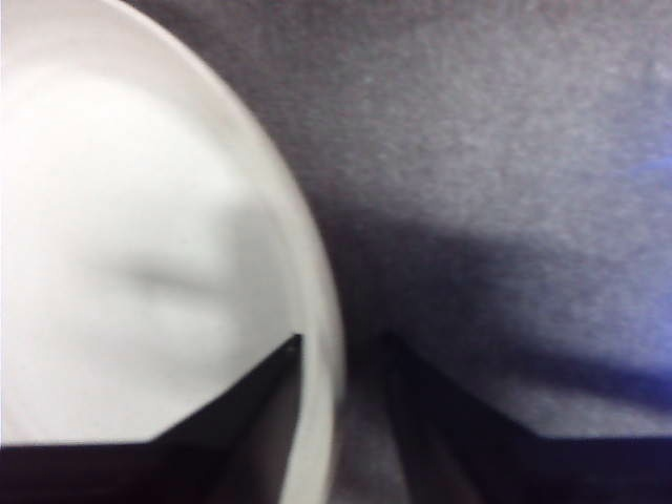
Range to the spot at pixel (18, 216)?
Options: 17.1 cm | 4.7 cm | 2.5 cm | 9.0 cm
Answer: 17.1 cm
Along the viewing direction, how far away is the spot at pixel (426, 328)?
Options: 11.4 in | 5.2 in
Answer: 5.2 in
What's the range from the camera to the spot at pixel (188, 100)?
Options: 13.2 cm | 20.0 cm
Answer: 13.2 cm
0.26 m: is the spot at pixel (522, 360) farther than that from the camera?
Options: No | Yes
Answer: No
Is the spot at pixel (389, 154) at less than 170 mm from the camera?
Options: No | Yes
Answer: Yes
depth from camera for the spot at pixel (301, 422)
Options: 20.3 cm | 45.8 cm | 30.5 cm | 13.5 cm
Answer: 13.5 cm
